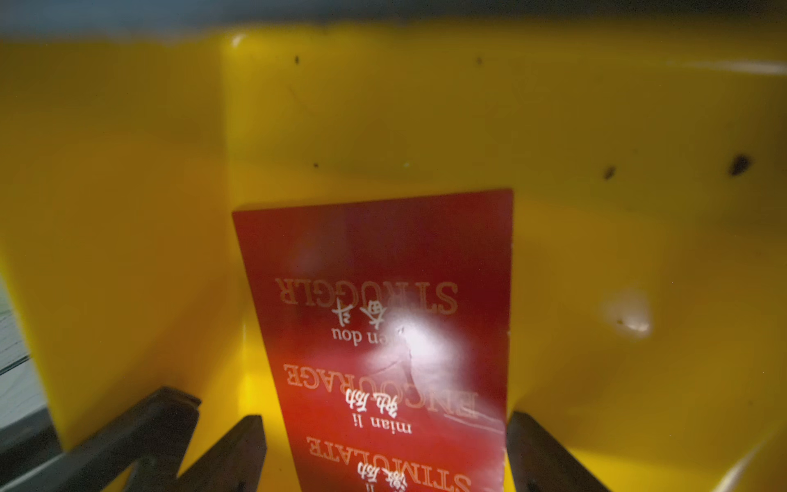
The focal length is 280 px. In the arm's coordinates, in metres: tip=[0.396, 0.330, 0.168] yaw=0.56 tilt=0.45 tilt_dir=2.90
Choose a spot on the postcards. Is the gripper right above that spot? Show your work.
Postcards: pixel (375, 263)
Going straight down, the gripper lands at: (391, 415)
Offset right in the image ~ -0.004 m
Offset up in the image ~ 0.051 m
Image right, in the arm's axes = (cos(yaw), sin(yaw)) = (cos(0.56), sin(0.56)) = (0.847, 0.531)
Image up, in the arm's axes = (-sin(yaw), cos(yaw)) = (-0.531, 0.847)
Move = offset right * image right + offset up * image up = -0.004 * (0.847, 0.531) + 0.051 * (-0.531, 0.847) = (-0.030, 0.041) m
Goal = tip + move = (0.396, 0.330) + (-0.030, 0.041) = (0.366, 0.371) m
Distance to move = sqrt((-0.030)**2 + 0.041**2) = 0.051 m
Lined up (within 0.02 m)? 0.051 >= 0.02, so no
